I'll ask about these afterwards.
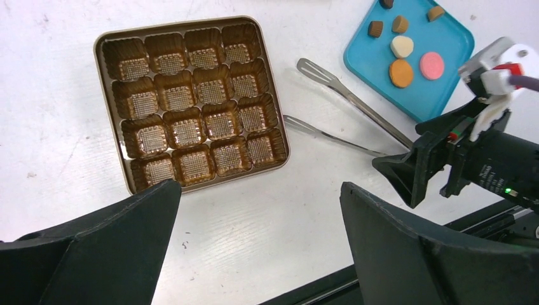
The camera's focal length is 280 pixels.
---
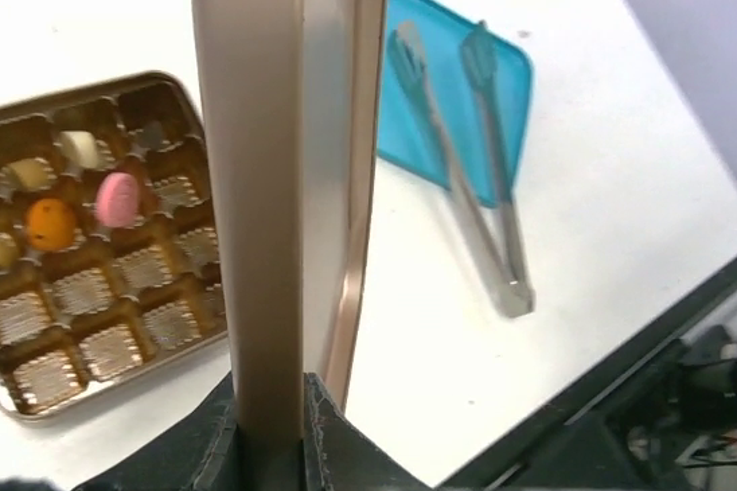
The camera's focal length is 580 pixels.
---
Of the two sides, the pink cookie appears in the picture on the left.
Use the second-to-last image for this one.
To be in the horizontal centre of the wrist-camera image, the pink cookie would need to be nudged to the left.
